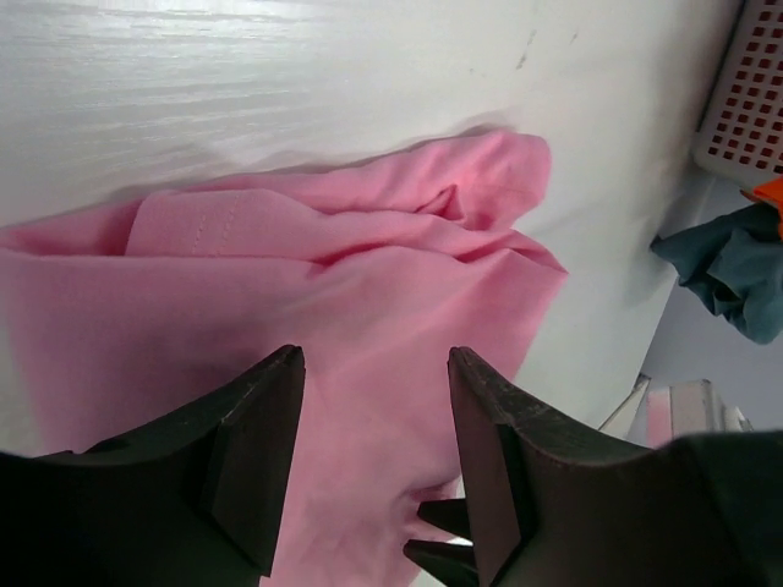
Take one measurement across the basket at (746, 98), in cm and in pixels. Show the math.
Physical size: about 12.7 cm
Edge pixels: (737, 26), (737, 184)
Size in the image = 184 - 26 = 158 px
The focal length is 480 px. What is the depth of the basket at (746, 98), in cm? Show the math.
Depth = focal length * physical size / size in the image = 480 * 12.7 / 158 = 38.6 cm
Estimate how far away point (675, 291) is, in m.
0.71
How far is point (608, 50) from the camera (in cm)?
26.9
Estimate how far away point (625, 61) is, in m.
0.29
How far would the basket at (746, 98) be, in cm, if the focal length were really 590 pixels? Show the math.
Depth = focal length * physical size / size in the image = 590 * 12.7 / 158 = 47.4 cm
